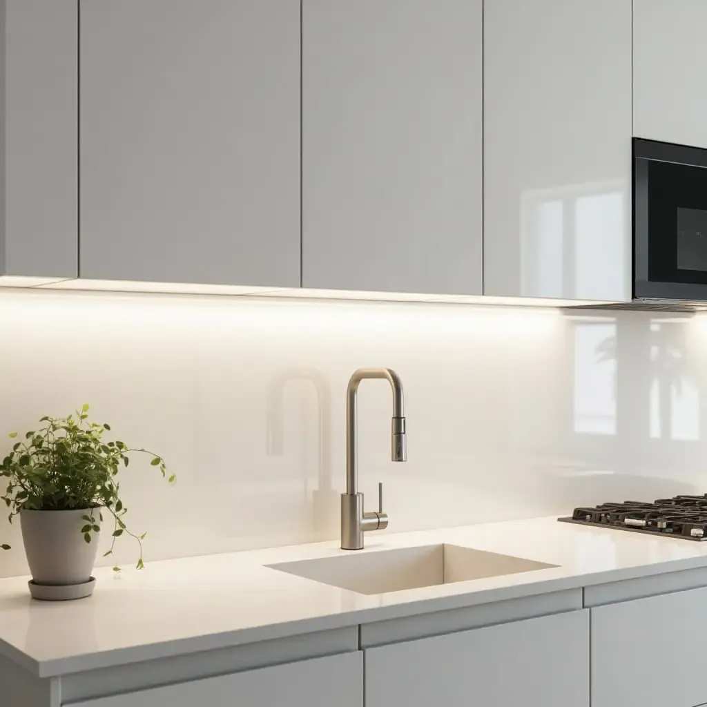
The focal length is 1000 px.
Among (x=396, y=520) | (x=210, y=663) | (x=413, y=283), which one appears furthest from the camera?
(x=396, y=520)

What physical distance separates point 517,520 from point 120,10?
5.55 ft

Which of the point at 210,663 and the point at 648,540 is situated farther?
the point at 648,540

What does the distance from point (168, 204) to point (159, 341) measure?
0.44m

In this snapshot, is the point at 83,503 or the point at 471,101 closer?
the point at 83,503

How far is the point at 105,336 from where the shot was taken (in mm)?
2146

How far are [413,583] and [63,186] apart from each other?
48.6 inches

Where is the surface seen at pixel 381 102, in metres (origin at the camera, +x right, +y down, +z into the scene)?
(0.06, -0.53, 2.13)

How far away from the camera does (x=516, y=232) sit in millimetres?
2344

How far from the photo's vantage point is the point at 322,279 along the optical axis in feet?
6.70

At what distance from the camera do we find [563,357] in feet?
9.47

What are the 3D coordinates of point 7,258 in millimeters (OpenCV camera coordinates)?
(-584, -161, 1696)

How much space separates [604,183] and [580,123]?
0.53ft

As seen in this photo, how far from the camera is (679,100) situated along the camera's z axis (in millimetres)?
2697

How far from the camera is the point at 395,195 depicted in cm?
215

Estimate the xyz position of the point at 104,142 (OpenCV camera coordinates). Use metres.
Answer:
(-0.45, -0.38, 1.79)

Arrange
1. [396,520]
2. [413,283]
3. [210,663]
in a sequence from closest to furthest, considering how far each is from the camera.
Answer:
[210,663] < [413,283] < [396,520]

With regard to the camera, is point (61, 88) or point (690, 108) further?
point (690, 108)

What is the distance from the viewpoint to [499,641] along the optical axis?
1900 millimetres

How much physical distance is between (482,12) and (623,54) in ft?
1.55

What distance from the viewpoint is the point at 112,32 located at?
5.90 ft

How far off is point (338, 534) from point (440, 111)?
3.41 ft

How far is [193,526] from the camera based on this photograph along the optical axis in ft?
7.37
